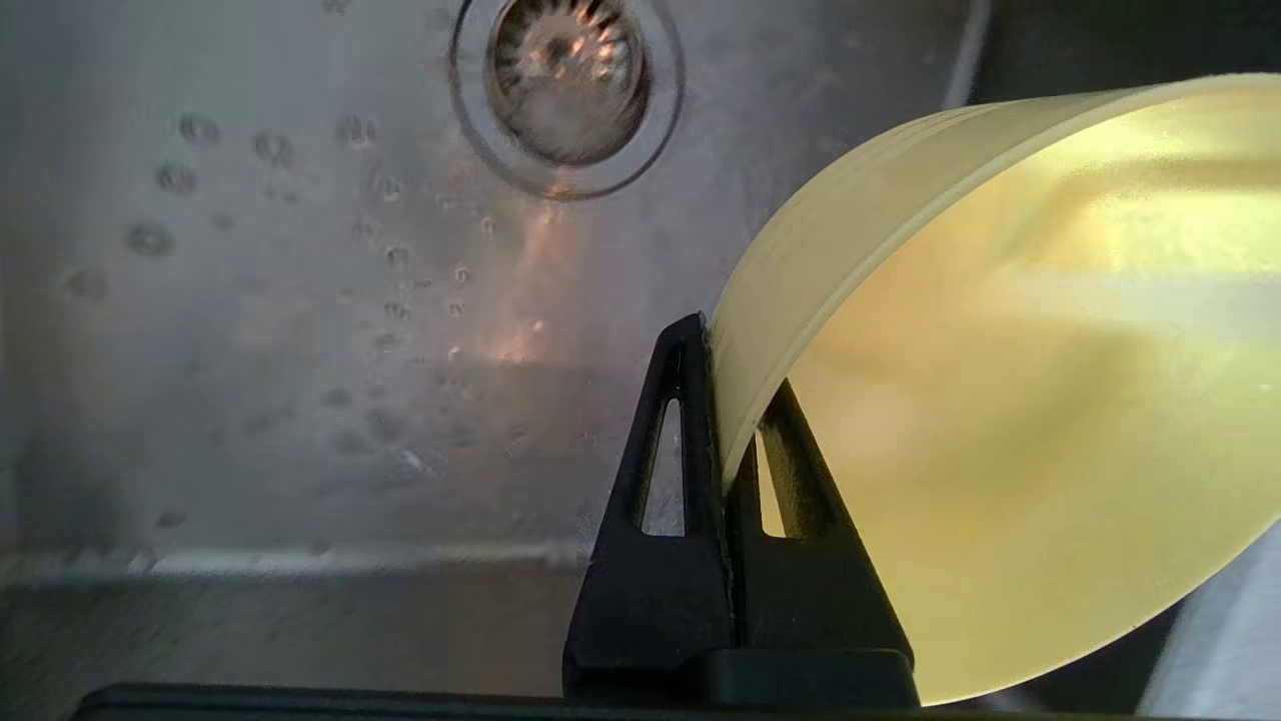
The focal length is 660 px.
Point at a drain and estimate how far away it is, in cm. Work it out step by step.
Pixel: (565, 80)
Endpoints: (454, 98), (679, 98)
Apparent span = 679 - 454 = 225 px
True span ≈ 12.0 cm
Depth = focal length * true span / apparent span = 660 * 12.0 / 225 = 35.2 cm
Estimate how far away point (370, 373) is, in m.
0.344
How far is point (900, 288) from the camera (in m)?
0.151
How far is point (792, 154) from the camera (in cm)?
39.7
